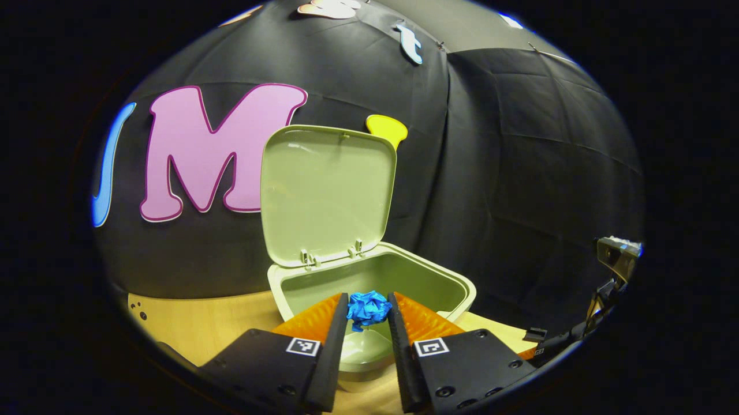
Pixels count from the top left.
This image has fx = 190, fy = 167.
Q1. Estimate the true distance between the surface at 341,173 and the surface at 364,112.
[a] 55.6 cm
[b] 31.6 cm
A1. b

Q2. How far is the surface at 504,159 from me, looking through this camera?
[a] 35.0 cm
[b] 19.5 cm
[c] 62.8 cm
[d] 10.8 cm
A2. c

Q3. How far does the surface at 343,187 lie from the point of view of this shot?
[a] 24.5 cm
[b] 10.4 cm
[c] 16.0 cm
A3. a

